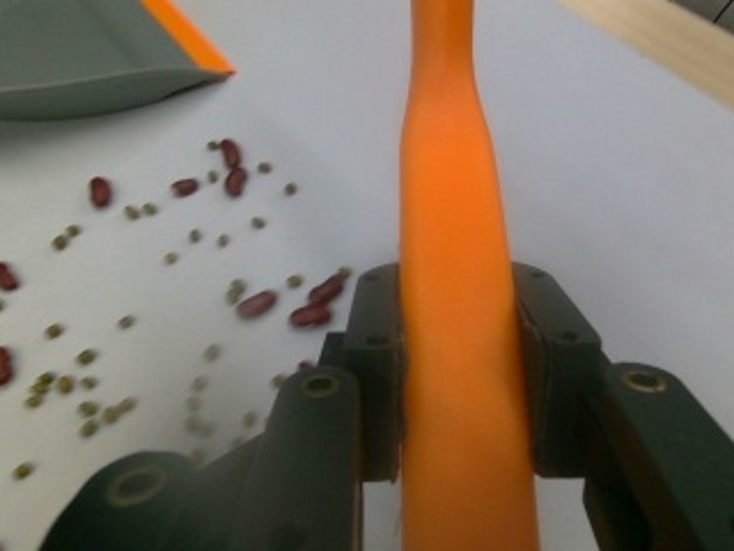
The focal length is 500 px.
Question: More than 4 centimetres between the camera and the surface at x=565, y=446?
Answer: Yes

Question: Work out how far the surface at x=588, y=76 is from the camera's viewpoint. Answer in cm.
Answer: 26.3

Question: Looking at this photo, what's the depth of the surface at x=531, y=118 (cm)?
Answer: 24.7

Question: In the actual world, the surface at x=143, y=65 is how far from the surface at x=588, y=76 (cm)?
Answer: 23.5

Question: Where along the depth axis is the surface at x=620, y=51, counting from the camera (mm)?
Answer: 274

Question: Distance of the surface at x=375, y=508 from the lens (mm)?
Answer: 158

